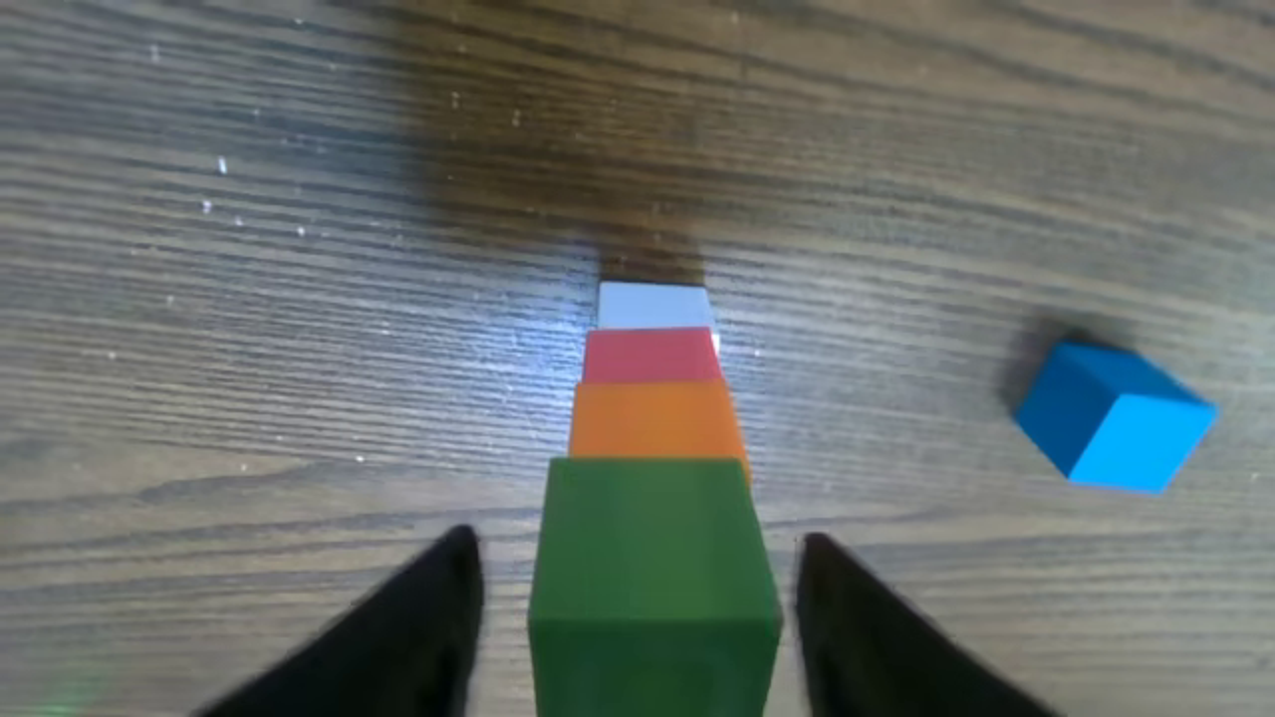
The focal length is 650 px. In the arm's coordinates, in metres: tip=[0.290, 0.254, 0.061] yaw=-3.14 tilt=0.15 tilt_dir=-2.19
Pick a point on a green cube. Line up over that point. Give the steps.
Green cube: pixel (658, 616)
Spot straight below the gripper: (634, 340)
Offset right in the image ≈ 0.002 m
Offset up in the image ≈ 0.018 m, after correcting for the viewing angle (in raw pixels, the point is below the landing spot)
Image right, in the arm's axes = (cos(yaw), sin(yaw)) = (cos(-3.14), sin(-3.14)) = (-1.000, -0.002)
Image up, in the arm's axes = (-sin(yaw), cos(yaw)) = (0.002, -1.000)
Move = offset right · image right + offset up · image up = 0.002 · (-1.000, -0.002) + 0.018 · (0.002, -1.000) = (-0.002, -0.018) m
Goal = tip + move = (0.290, 0.254) + (-0.002, -0.018) = (0.288, 0.236) m
Distance to move = √((-0.002)² + (-0.018)²) = 0.018 m
Lined up to begin with (within 0.02 m)? 0.018 < 0.02, so yes
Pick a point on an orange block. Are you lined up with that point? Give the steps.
Orange block: pixel (634, 419)
Spot straight below the gripper: (634, 340)
Offset right in the image ≈ 0.000 m
Offset up in the image ≈ 0.016 m, after correcting for the viewing angle (in raw pixels, the point is below the landing spot)
Image right, in the arm's axes = (cos(yaw), sin(yaw)) = (cos(-3.14), sin(-3.14)) = (-1.000, -0.002)
Image up, in the arm's axes = (-sin(yaw), cos(yaw)) = (0.002, -1.000)
Move = offset right · image right + offset up · image up = 0.000 · (-1.000, -0.002) + 0.016 · (0.002, -1.000) = (0.000, -0.016) m
Goal = tip + move = (0.290, 0.254) + (0.000, -0.016) = (0.290, 0.238) m
Distance to move = √(0.000² + (-0.016)²) = 0.016 m
Lined up (within 0.02 m)? 0.016 < 0.02, so yes
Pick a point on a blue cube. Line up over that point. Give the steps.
Blue cube: pixel (1112, 419)
Spot straight below the gripper: (634, 340)
Offset right in the image ≈ 0.110 m
Offset up in the image ≈ -0.014 m
Image right, in the arm's axes = (cos(yaw), sin(yaw)) = (cos(-3.14), sin(-3.14)) = (-1.000, -0.002)
Image up, in the arm's axes = (-sin(yaw), cos(yaw)) = (0.002, -1.000)
Move = offset right · image right + offset up · image up = 0.110 · (-1.000, -0.002) + (-0.014) · (0.002, -1.000) = (-0.110, 0.014) m
Goal = tip + move = (0.290, 0.254) + (-0.110, 0.014) = (0.180, 0.268) m
Distance to move = √((-0.110)² + 0.014²) = 0.111 m
Lined up to begin with (within 0.02 m)? 0.111 ≥ 0.02, so no
